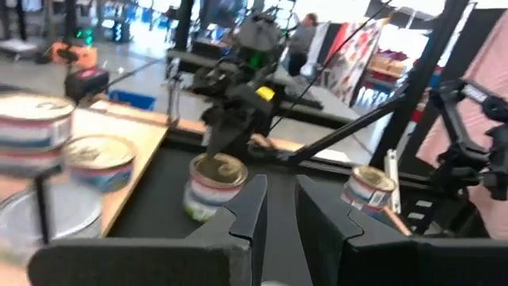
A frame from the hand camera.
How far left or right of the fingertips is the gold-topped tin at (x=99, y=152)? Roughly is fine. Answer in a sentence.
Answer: With respect to the gripper tips, the lateral displacement of the gold-topped tin at (x=99, y=152) is 22 centimetres left.
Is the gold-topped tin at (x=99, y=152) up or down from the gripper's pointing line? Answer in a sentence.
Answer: For pointing at the gold-topped tin at (x=99, y=152), the required vertical shift in the gripper frame is down.
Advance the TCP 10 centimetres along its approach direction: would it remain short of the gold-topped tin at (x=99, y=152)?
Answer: yep
